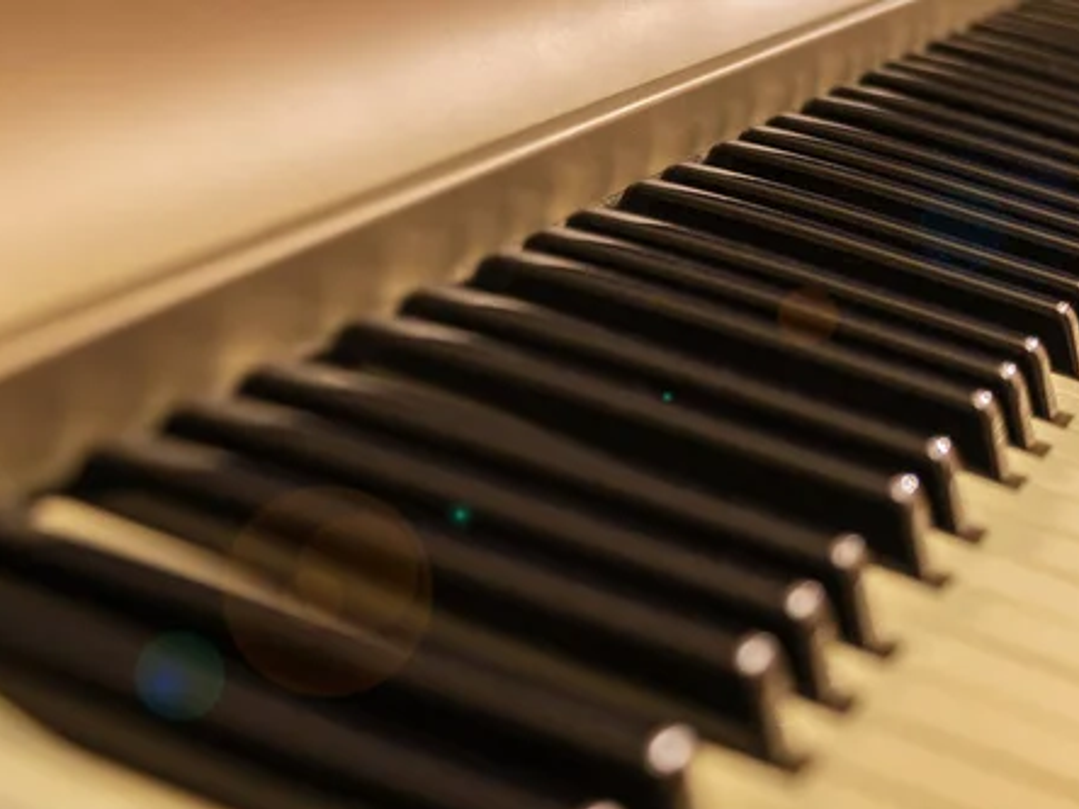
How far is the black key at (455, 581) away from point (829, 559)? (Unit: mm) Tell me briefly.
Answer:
About 50mm.
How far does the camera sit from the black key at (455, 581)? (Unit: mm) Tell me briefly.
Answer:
Maybe 345mm.
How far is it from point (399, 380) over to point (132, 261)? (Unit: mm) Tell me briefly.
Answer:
45mm
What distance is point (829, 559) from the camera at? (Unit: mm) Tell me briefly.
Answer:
Somewhere near 369mm.
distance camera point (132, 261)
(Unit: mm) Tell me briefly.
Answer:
Around 377mm.
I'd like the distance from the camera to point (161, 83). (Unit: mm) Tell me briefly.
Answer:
399mm, roughly.
